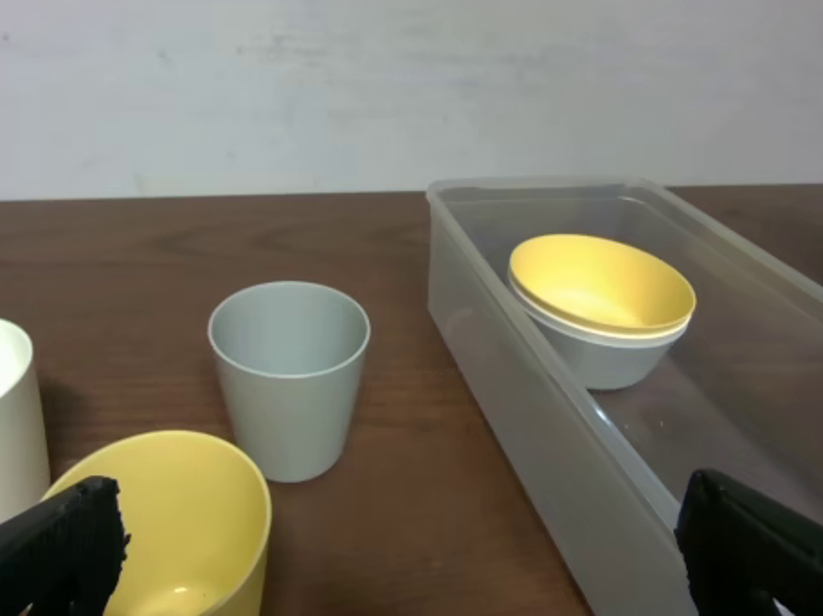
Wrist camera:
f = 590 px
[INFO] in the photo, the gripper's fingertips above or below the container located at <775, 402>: below
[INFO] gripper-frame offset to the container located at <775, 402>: 22.9 cm right, 13.6 cm down, 21.1 cm forward
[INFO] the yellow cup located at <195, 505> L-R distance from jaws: 7.7 cm left
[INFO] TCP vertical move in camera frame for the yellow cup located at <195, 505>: down
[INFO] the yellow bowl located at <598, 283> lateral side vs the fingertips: right
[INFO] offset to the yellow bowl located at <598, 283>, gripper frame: 15.0 cm right, 10.4 cm down, 31.0 cm forward
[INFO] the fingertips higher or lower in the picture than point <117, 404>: lower
